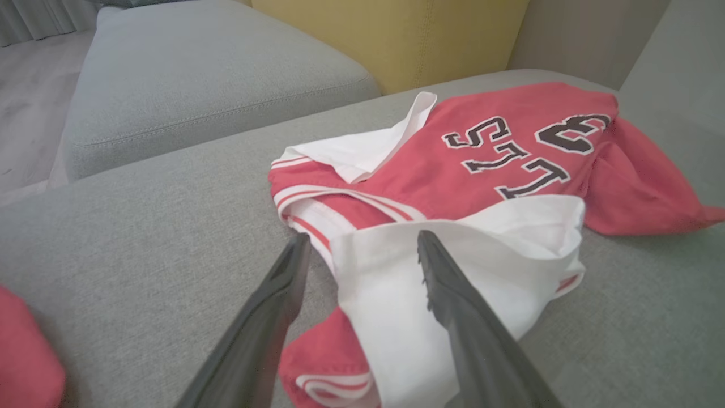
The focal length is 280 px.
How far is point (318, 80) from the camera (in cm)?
50.8
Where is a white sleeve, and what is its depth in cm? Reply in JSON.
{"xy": [355, 153], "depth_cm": 22.8}
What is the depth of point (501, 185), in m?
0.17
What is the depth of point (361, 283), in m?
0.11
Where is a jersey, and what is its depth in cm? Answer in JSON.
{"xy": [532, 139], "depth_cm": 21.2}
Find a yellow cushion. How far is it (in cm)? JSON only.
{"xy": [421, 41], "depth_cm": 51.0}
